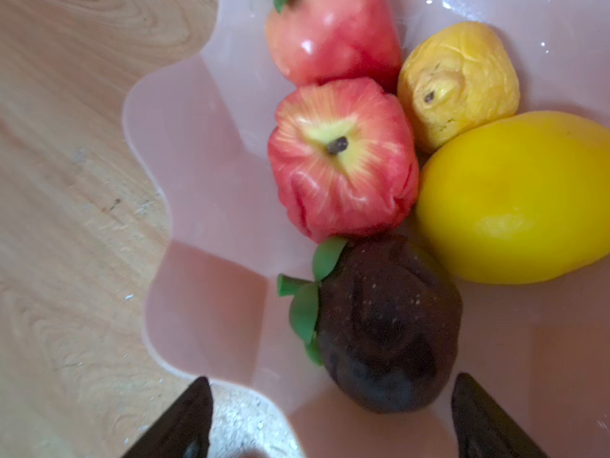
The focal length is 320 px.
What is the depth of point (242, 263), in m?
0.16
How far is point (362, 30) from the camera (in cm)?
13.6
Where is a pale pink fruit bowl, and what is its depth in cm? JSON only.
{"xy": [194, 140], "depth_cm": 16.6}
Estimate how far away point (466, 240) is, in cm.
12.3
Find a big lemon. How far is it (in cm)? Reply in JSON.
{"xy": [534, 199], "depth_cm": 11.0}
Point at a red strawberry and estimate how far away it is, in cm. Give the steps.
Location: (332, 27)
Edges: (265, 39), (390, 6)
Size in pixels = √((390 − 265)² + (39 − 6)²) = 129 px
Real size ≈ 5.8 cm
Depth = focal length × real size ÷ size in pixels = 320 × 5.8 ÷ 129 = 14.4 cm
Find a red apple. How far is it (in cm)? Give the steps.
Location: (343, 160)
Edges: (273, 171), (414, 145)
Size in pixels = √((414 − 273)² + (171 − 145)²) = 143 px
Real size ≈ 5.9 cm
Depth = focal length × real size ÷ size in pixels = 320 × 5.9 ÷ 143 = 13.2 cm
